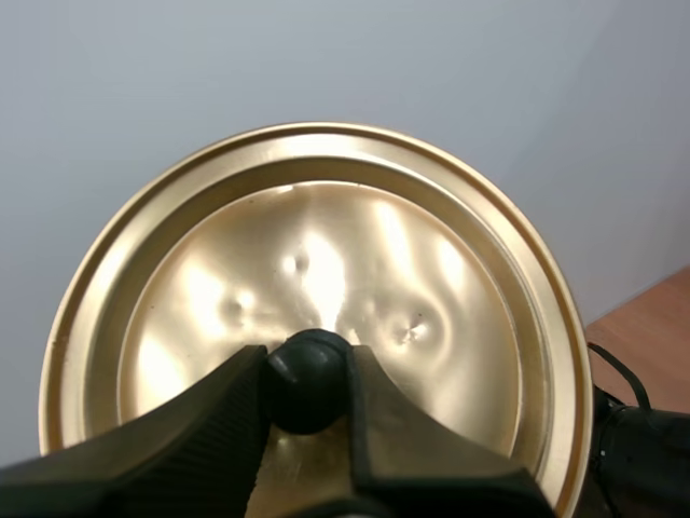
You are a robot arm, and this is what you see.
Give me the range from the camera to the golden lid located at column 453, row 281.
14.6 centimetres.
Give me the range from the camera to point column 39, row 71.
29.3 centimetres.
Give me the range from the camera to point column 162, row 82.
32.0 centimetres.
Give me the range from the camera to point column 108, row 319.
14.0 centimetres.
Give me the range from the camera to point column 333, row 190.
15.5 centimetres.
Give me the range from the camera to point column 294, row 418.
11.8 centimetres.
